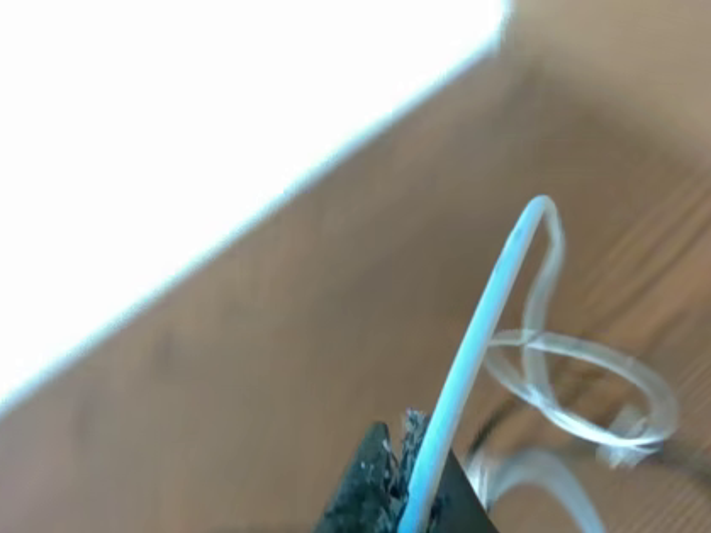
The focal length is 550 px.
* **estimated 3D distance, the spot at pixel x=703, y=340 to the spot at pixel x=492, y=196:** 8.0 inches.
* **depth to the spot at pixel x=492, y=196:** 19.0 inches.
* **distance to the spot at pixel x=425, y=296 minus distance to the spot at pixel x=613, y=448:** 4.3 inches.
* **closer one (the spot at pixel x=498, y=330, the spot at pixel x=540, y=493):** The spot at pixel x=540, y=493.
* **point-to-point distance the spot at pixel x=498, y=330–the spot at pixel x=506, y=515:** 5.1 inches.
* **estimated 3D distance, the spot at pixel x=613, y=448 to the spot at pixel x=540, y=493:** 2.2 inches.
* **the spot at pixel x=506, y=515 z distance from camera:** 13.6 inches.
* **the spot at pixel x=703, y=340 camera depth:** 14.1 inches.
